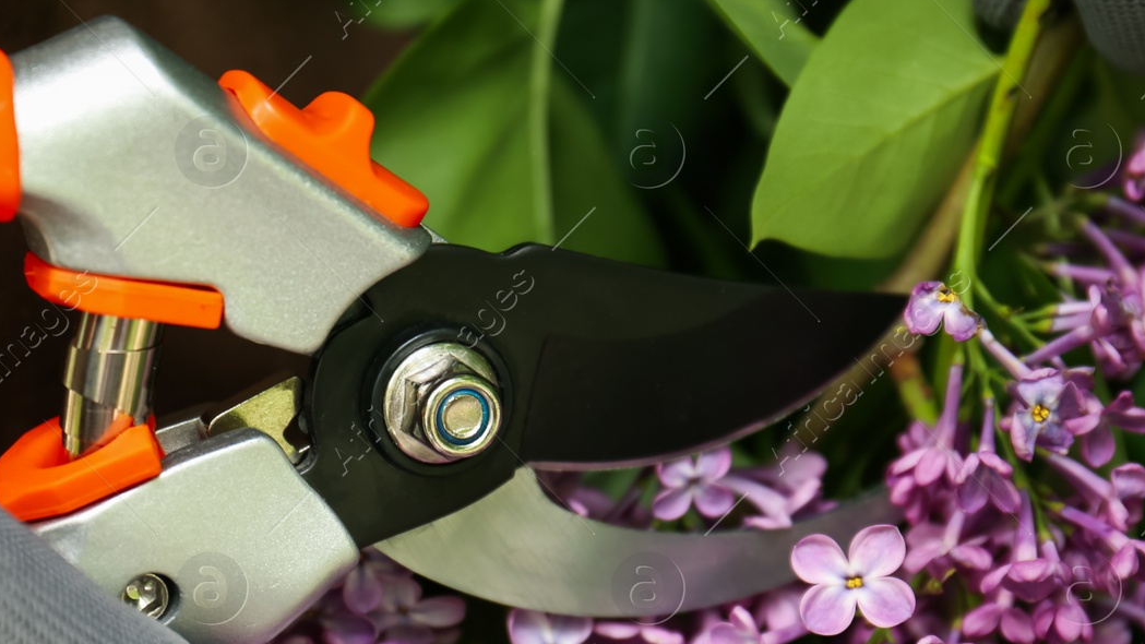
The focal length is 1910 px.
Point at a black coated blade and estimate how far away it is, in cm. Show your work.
Position in the image: (572, 370)
Edges: (310, 412), (897, 312)
Apparent span = sqrt((897 - 310)^2 + (412 - 312)^2) = 595 px
Physical span: about 7.5 cm
Distance from the camera = focal length * physical span / apparent span = 1910 * 7.5 / 595 = 24.1 cm
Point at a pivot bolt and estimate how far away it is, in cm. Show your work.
Position in the image: (443, 403)
Edges: (429, 463), (456, 344)
Apparent span = sqrt((456 - 429)^2 + (463 - 344)^2) = 122 px
Physical span: about 1.5 cm
Distance from the camera = focal length * physical span / apparent span = 1910 * 1.5 / 122 = 23.5 cm
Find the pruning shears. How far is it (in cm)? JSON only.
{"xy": [287, 281], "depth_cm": 22.5}
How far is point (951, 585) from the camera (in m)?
0.256
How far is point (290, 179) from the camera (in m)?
0.221
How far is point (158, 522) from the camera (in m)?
0.229
